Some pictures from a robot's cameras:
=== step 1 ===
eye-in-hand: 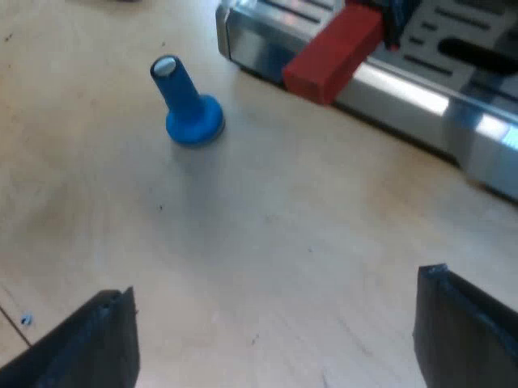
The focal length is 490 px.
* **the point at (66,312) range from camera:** 368 millimeters
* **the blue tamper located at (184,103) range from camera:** 393 millimeters
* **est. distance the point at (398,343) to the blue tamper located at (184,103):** 238 millimeters
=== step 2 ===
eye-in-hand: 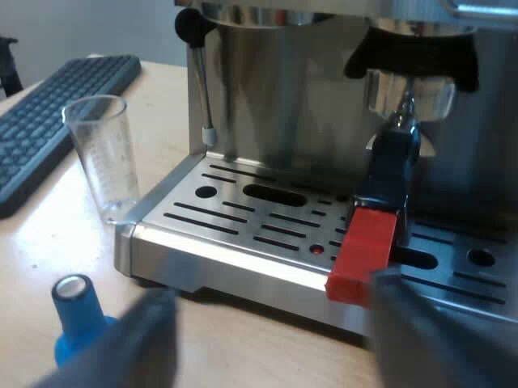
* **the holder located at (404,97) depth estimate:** 296 millimeters
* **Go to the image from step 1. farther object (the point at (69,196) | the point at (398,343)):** the point at (69,196)
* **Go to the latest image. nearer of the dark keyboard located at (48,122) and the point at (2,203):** the point at (2,203)
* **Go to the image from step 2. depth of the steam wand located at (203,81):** 416 millimeters
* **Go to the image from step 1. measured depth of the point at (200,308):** 345 millimeters
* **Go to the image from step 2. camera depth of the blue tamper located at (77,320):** 320 millimeters
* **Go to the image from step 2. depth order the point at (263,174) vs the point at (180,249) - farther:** the point at (263,174)
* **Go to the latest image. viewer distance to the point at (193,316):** 386 millimeters
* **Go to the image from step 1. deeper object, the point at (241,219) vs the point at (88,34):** the point at (88,34)
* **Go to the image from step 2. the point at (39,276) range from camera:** 424 millimeters
